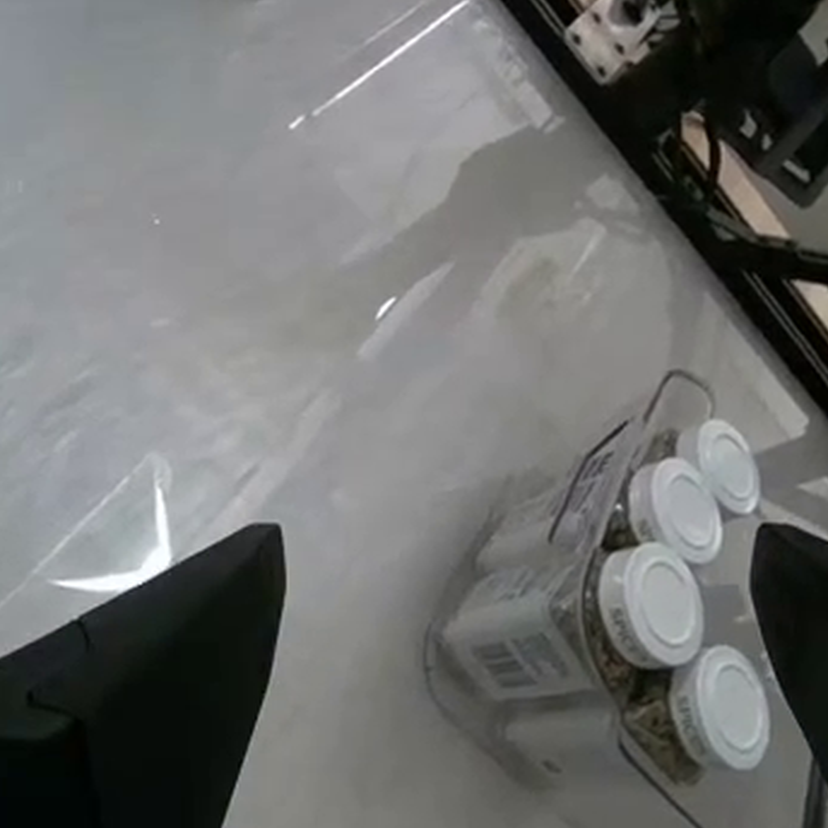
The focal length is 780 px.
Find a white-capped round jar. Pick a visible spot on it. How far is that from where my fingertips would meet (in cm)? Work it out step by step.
Where the fingertips would meet: pixel (528, 564), depth: about 11.0 cm
White-capped round jar: pixel (720, 711), depth: about 28.2 cm
Ahead = object depth - fingertip depth = 28.2 - 11.0 = 17.2 cm
Right of the fingertips: about 8.6 cm
Down from the fingertips: about 8.4 cm
Total distance = sqrt(ahead^2 + right^2 + down^2) = sqrt(17.2^2 + 8.6^2 + 8.4^2) = 21.0 cm
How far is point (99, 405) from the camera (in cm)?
29.3
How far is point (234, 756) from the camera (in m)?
0.088
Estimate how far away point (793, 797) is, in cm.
48.1
